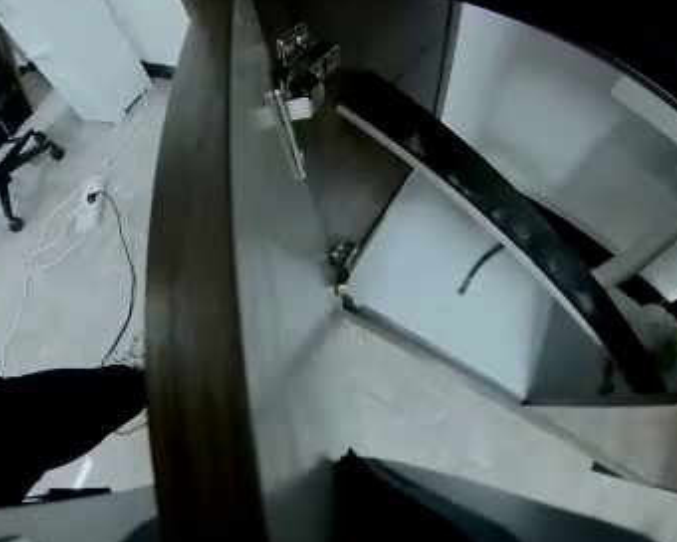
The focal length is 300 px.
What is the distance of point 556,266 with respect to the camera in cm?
29.6

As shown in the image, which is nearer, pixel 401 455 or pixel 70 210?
pixel 401 455

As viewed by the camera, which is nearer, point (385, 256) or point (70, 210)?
point (385, 256)

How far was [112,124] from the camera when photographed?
3.614 feet

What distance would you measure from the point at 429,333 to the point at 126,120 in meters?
1.45

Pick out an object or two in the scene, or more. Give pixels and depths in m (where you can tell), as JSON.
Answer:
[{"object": "dark pipe", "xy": [524, 232], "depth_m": 0.292}, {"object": "hinges", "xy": [295, 64]}, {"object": "cabinet door", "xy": [216, 323]}]

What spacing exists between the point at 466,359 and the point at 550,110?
0.55 meters

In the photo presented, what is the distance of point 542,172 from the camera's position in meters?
0.67

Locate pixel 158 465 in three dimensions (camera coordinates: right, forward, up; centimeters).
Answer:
(-4.2, 5.4, -4.4)

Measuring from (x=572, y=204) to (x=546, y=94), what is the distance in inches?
12.20

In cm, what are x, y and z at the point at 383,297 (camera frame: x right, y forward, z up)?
(8.0, 53.2, -4.7)

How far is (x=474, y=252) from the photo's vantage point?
563 mm

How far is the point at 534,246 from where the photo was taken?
29.3 cm

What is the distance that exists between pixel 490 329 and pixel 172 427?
0.55m

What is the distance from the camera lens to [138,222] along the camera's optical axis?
0.87 m

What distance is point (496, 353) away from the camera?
1.586 feet

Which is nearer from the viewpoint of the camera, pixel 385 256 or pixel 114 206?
pixel 385 256

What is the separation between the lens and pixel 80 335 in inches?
29.26
